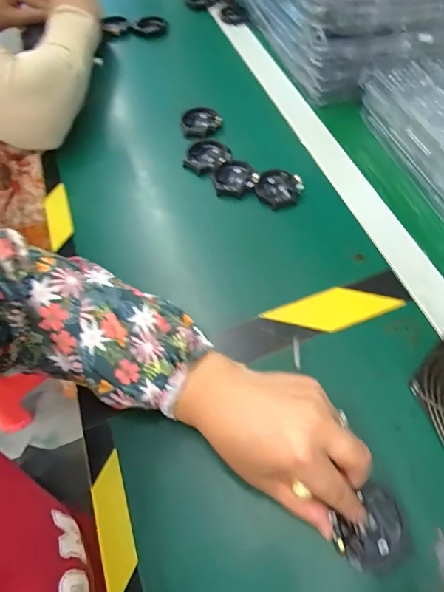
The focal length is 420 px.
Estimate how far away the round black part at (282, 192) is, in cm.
47.7
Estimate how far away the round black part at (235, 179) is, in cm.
48.2
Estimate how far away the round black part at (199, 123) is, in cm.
54.5
